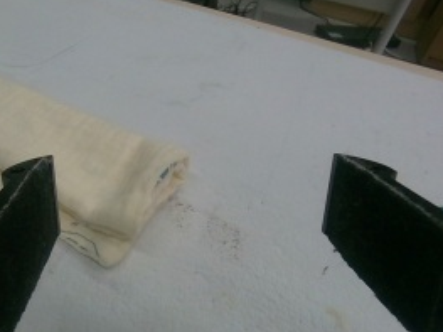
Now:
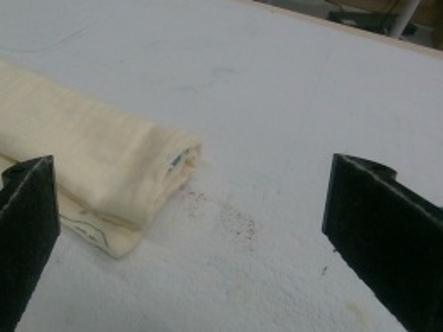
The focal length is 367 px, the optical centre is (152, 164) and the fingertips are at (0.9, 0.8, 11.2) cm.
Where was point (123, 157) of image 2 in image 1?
[114, 170]
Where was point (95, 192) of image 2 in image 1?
[86, 204]
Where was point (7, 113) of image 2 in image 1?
[1, 128]
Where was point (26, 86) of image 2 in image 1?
[19, 101]
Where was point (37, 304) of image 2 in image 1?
[32, 311]
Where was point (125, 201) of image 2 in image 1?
[115, 212]
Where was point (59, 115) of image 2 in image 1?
[52, 129]
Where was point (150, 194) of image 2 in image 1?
[139, 206]
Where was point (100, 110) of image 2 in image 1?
[91, 124]
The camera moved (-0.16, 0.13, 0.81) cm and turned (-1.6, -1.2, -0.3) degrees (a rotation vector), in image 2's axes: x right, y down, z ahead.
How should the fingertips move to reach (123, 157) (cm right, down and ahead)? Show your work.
In image 1: (114, 170)
Lens distortion: small
With the camera's turn undone = (114, 170) rotated by (1.6, 1.2, 0.3) degrees = (122, 160)
Shift in y = 160 - 157 = 3 px, too small to triangulate
Depth ≈ 20.0 cm
Right of the camera = (x - centre x) · depth / focal length = (123 - 152) · 20.0 / 367 = -1.6 cm
Down from the camera = (y - centre y) · depth / focal length = (157 - 164) · 20.0 / 367 = -0.4 cm
From the fingertips = (right, down, depth) - fingertips = (-1.6, -0.4, 20.0) - (0.9, 0.8, 11.2) = (-2.5, -1.2, 8.8) cm
Between the fingers? no
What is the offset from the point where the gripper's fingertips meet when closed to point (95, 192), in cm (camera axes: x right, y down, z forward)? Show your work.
In image 1: (86, 204)
Lens distortion: small
With the camera's turn undone = (86, 204) rotated by (1.6, 1.2, 0.3) degrees = (94, 193)
Shift in x = 94 - 95 = -1 px, too small to triangulate
Depth ≈ 17.9 cm
Right of the camera = (x - centre x) · depth / focal length = (95 - 152) · 17.9 / 367 = -2.8 cm
Down from the camera = (y - centre y) · depth / focal length = (192 - 164) · 17.9 / 367 = 1.4 cm
From the fingertips = (right, down, depth) - fingertips = (-2.8, 1.4, 17.9) - (0.9, 0.8, 11.2) = (-3.7, 0.6, 6.7) cm
Between the fingers? no
